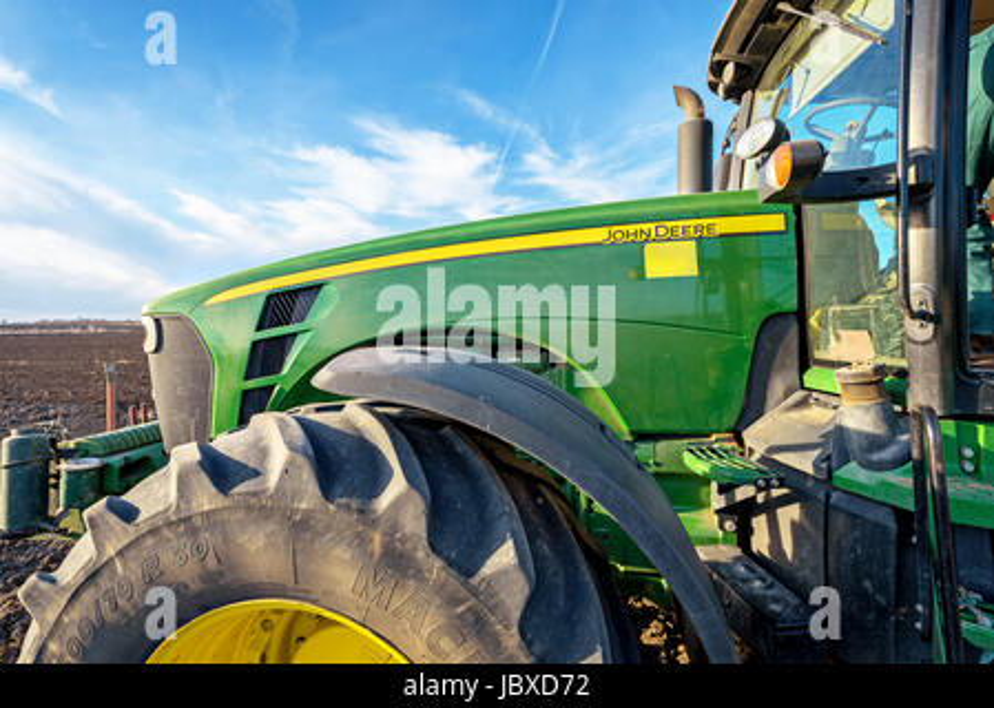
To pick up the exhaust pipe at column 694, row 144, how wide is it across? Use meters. Around 0.153 meters across.
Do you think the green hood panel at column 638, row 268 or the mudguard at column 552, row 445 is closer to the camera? The closer one is the mudguard.
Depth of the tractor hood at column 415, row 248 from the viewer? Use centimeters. Estimated at 235.1 centimeters.
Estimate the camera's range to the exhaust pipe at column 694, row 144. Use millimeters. 2824 millimeters or so.
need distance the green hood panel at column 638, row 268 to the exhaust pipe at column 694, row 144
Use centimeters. approx 90.2 centimeters
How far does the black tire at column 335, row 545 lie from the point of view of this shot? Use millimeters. It's roughly 1451 millimeters from the lens.
